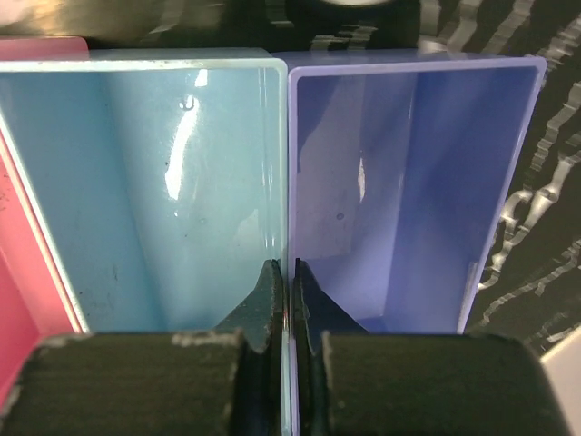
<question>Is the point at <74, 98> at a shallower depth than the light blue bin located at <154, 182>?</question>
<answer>yes</answer>
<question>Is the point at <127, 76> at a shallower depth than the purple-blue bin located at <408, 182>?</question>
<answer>yes</answer>
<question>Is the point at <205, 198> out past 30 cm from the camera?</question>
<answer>no</answer>
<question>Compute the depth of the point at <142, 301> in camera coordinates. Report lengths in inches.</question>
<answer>7.4 in</answer>
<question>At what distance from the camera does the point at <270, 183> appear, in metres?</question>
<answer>0.180 m</answer>
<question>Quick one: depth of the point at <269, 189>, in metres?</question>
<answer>0.181 m</answer>
